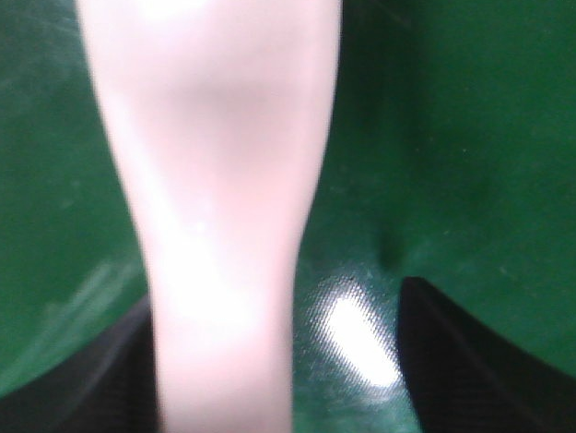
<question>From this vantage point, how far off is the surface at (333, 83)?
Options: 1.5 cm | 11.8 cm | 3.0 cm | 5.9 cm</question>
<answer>11.8 cm</answer>
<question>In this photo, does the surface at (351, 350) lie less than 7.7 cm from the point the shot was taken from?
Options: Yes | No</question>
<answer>No</answer>
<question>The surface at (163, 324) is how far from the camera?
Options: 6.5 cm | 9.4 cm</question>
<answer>9.4 cm</answer>
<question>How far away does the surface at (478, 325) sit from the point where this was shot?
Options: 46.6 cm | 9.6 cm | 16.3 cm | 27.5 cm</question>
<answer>9.6 cm</answer>
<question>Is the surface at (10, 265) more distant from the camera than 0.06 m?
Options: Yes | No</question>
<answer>Yes</answer>
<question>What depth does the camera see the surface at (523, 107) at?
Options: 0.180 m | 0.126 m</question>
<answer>0.126 m</answer>
